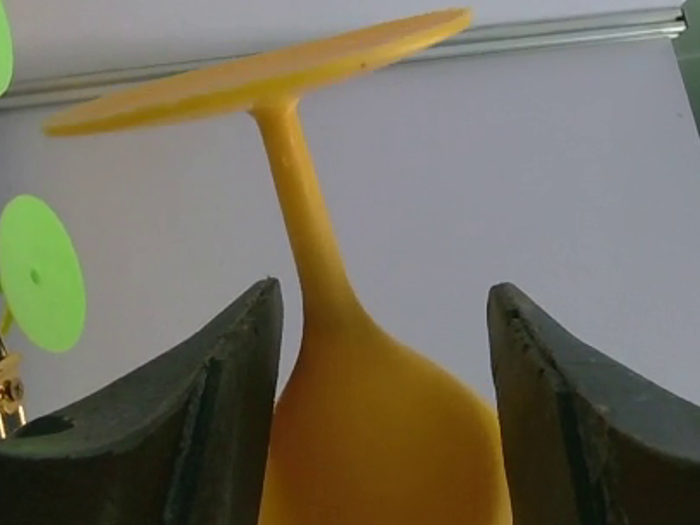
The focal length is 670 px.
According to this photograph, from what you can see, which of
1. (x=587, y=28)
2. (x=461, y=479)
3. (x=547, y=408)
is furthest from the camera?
(x=587, y=28)

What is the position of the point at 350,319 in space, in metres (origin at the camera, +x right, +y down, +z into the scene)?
(0.000, 0.011, 0.137)

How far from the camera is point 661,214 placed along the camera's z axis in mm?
870

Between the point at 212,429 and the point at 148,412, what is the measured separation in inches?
0.56

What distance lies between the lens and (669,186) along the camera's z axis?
0.877 metres

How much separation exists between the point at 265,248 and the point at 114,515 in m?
0.795

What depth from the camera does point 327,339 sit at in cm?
13.6

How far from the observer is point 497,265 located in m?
0.855

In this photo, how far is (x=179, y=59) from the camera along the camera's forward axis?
859 millimetres

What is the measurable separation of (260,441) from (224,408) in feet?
0.097

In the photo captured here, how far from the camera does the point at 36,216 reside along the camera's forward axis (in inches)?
12.90

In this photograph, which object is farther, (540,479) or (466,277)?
(466,277)

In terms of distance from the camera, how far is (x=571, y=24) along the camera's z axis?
888mm

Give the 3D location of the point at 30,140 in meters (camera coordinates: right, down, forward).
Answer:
(-0.409, -0.157, 0.865)

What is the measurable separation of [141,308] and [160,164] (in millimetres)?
184

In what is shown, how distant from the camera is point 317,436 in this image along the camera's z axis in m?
0.133

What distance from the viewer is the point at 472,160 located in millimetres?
875

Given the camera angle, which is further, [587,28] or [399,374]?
[587,28]

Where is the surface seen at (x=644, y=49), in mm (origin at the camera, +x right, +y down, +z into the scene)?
(416, -301, 908)

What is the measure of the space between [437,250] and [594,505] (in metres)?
0.788

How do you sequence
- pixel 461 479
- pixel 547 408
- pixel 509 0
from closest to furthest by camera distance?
pixel 547 408 → pixel 461 479 → pixel 509 0

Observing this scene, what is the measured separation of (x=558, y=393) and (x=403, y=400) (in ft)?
0.165
